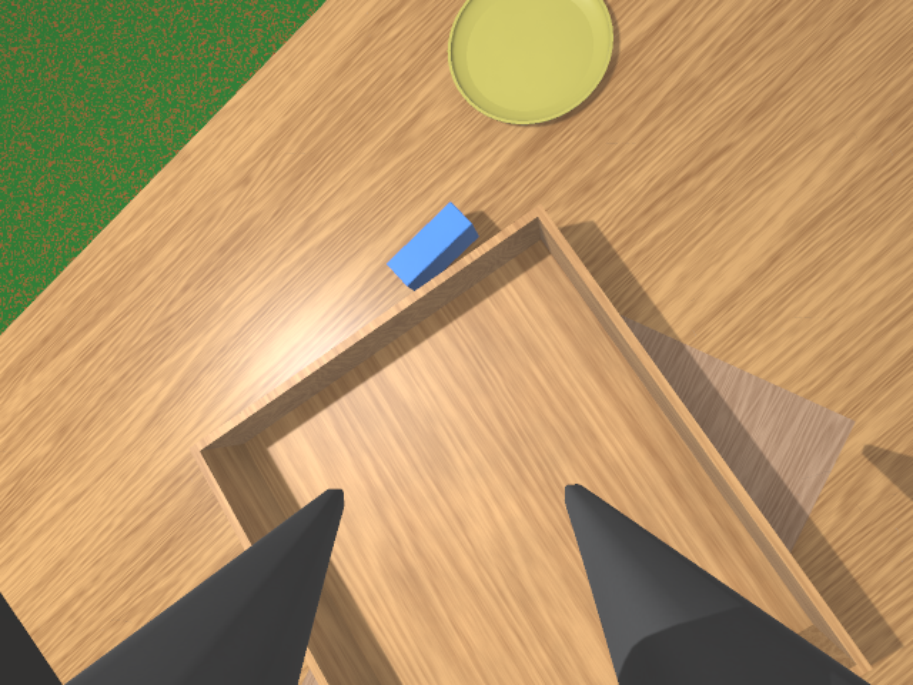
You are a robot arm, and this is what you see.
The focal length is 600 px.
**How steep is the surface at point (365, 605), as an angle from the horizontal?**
0 degrees

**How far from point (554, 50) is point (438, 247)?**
223 mm

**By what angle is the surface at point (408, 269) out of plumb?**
89 degrees

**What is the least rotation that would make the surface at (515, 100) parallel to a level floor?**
0 degrees

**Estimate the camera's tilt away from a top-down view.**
11 degrees

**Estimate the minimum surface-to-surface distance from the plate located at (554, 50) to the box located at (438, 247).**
94 mm

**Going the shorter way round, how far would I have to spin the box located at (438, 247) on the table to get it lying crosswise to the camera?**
43 degrees

